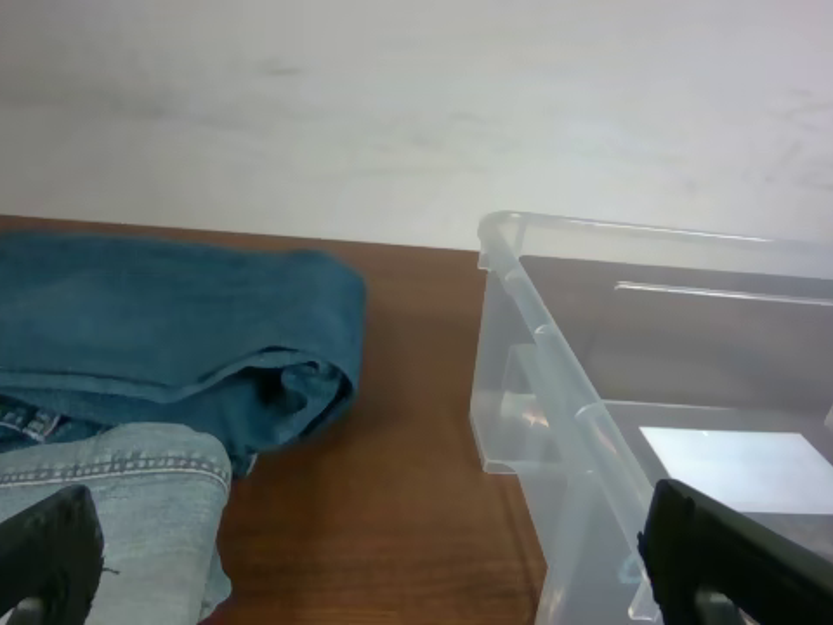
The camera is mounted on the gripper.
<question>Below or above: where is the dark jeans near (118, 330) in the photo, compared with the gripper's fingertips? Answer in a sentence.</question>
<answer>The dark jeans near (118, 330) appears above the gripper's fingertips in the photo.</answer>
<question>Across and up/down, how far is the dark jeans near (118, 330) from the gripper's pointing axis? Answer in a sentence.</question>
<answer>Shift 156mm to the left and 86mm down.</answer>
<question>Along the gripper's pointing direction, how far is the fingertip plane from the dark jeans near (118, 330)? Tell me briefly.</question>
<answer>Still 228mm.</answer>
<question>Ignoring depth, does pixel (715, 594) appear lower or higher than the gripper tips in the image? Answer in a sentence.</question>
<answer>In the image, pixel (715, 594) appears lower than the gripper tips.</answer>
